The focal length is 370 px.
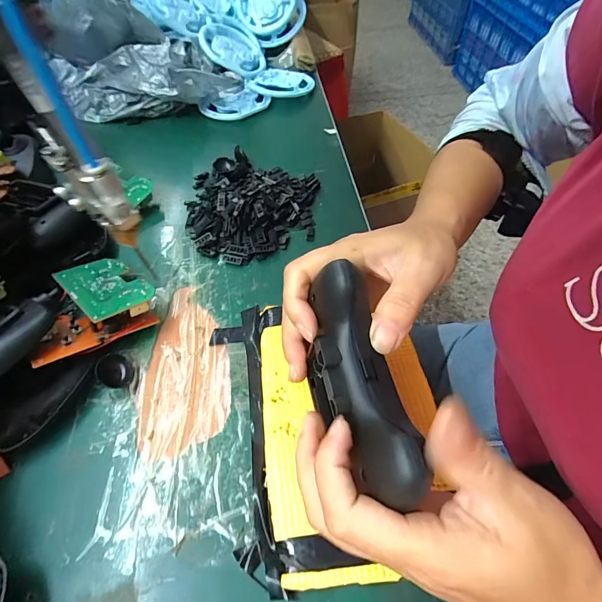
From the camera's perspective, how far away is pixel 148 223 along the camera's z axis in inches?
16.22

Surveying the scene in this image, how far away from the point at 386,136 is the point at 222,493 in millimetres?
1156

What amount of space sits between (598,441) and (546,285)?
0.273 feet

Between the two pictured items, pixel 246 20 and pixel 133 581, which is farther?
pixel 246 20

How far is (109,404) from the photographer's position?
28.4cm

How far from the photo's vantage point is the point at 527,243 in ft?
0.784

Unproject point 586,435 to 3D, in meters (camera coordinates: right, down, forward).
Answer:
(0.143, 0.068, 0.186)

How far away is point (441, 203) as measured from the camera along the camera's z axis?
26.1cm

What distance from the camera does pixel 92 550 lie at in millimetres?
229

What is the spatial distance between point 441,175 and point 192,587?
32.8 centimetres

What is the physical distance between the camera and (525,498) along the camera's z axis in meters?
0.140

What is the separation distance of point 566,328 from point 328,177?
1.030ft

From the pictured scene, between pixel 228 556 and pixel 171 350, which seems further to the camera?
pixel 171 350

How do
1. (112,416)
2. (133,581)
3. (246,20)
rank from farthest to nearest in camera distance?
1. (246,20)
2. (112,416)
3. (133,581)

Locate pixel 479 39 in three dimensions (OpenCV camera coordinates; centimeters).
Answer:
(100.0, -146.9, 207.5)

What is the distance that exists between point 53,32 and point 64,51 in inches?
1.07

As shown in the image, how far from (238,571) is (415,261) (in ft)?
0.691

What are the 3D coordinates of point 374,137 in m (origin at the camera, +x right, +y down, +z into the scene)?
(0.227, -0.505, 1.144)

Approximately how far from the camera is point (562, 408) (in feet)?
0.656

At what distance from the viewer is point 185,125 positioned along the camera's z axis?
21.29 inches

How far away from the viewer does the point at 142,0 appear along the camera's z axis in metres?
0.523

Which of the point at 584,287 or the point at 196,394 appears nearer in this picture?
the point at 584,287

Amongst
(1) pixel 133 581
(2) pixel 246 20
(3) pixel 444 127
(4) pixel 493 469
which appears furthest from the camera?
(3) pixel 444 127
